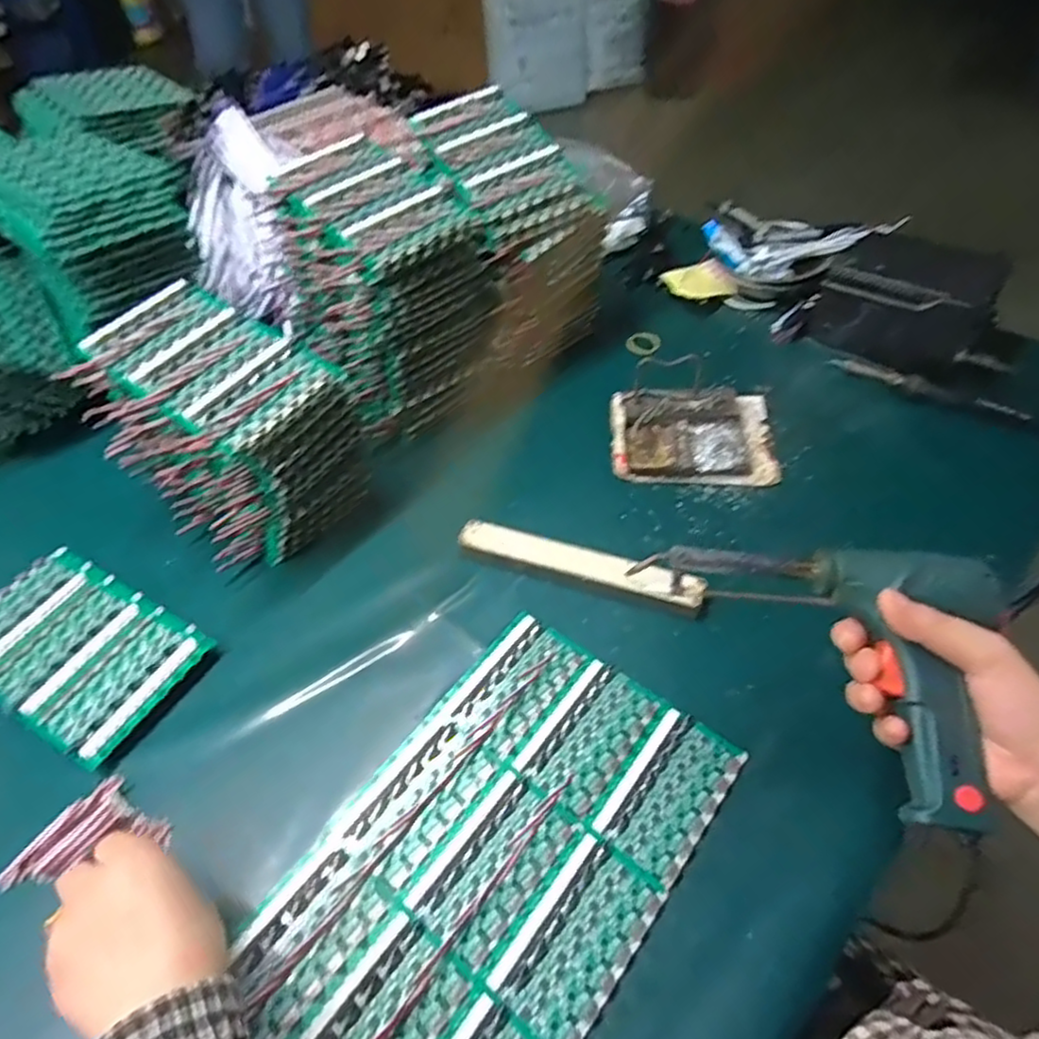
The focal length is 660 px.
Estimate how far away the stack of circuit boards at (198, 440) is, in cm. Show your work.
Edges: (117, 316), (330, 528)
True size ≈ 25.0 cm
Apparent size = √((330 − 117)² + (528 − 316)²) = 301 px
Depth = focal length × true size ÷ apparent size = 660 × 25.0 ÷ 301 = 54.8 cm
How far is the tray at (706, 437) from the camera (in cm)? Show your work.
Edges: (611, 437), (773, 437)
True size ≈ 15.6 cm
Apparent size = 773 − 611 = 162 px
Depth = focal length × true size ÷ apparent size = 660 × 15.6 ÷ 162 = 63.6 cm
